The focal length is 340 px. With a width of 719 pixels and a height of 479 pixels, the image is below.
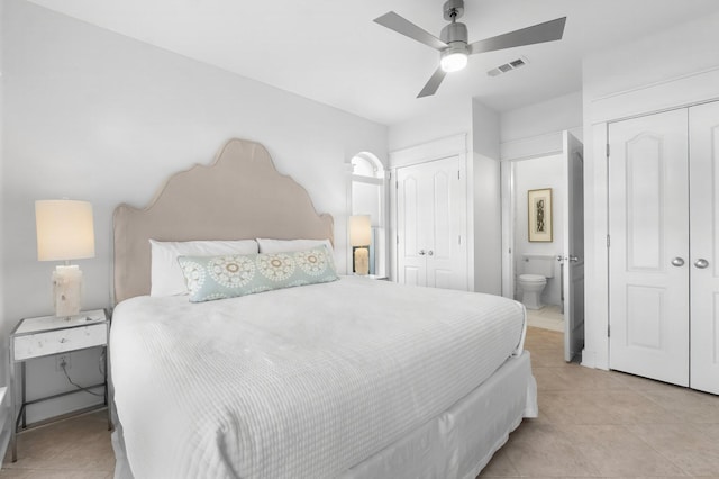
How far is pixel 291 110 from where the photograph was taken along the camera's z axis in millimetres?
3535

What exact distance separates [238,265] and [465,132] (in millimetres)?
2877

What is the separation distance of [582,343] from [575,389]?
1064mm

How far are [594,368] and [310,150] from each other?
3399 millimetres

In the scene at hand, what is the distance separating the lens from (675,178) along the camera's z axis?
2.48m

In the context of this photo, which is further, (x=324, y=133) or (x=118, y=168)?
(x=324, y=133)

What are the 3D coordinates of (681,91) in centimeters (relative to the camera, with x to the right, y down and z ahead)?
(234, -107, 244)

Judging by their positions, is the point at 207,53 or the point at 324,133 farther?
the point at 324,133

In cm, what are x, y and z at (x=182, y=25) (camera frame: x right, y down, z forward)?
(-127, -153, 240)

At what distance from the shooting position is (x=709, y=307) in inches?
93.1

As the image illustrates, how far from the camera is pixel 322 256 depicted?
2896mm

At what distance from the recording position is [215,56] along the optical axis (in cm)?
283

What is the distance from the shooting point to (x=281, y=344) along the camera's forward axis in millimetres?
1284

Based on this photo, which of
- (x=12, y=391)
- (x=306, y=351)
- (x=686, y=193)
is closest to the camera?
(x=306, y=351)

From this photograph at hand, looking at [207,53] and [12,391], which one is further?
[207,53]

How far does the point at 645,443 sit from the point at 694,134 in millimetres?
2125

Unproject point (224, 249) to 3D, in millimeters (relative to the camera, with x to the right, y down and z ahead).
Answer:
(-1078, 76, 2668)

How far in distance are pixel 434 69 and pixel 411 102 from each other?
0.78 m

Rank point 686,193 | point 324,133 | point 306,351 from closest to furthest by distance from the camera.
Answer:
point 306,351
point 686,193
point 324,133

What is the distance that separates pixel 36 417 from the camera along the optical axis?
217 centimetres

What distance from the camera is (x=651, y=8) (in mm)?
2260

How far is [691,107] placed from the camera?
2416 mm

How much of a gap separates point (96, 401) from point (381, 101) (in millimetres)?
3704
